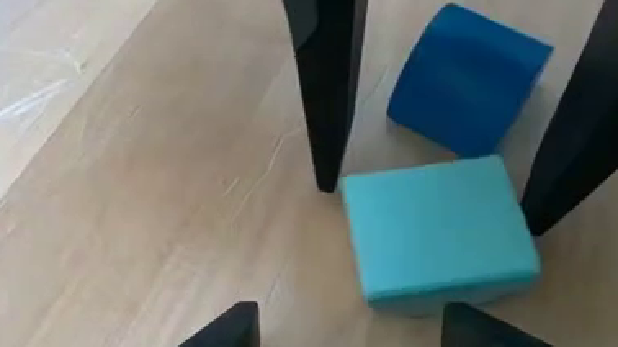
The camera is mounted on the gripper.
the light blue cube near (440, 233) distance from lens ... 10.9 cm
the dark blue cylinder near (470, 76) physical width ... 2.9 cm
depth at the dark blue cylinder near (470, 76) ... 12.4 cm
